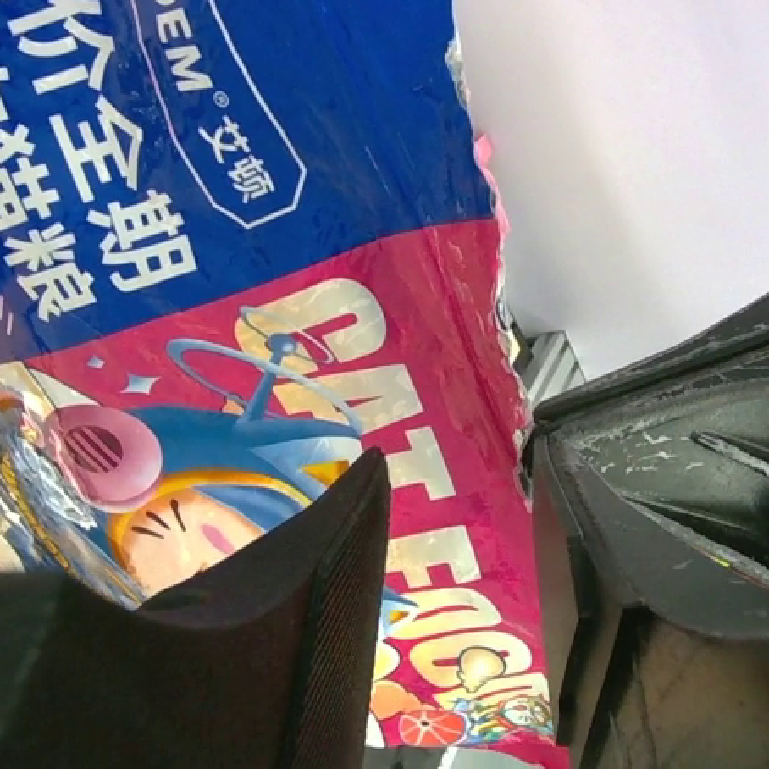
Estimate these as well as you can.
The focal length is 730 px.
How far must you still advance to be level with the pet food bag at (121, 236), in centimeters? Leave out the unit. Answer: 4.3
lateral offset of the pet food bag from the gripper fingers, in centimeters? Leave out the unit. Positive means left. Answer: 7.7
